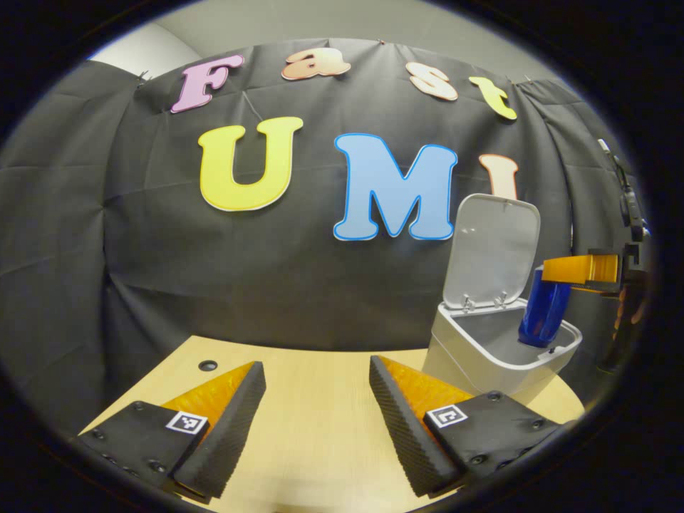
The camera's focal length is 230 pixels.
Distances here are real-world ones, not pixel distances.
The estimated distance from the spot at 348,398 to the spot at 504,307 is 40.8 centimeters.
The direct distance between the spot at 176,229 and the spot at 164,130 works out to 45.4 centimeters.
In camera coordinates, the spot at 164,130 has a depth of 51.8 centimeters.
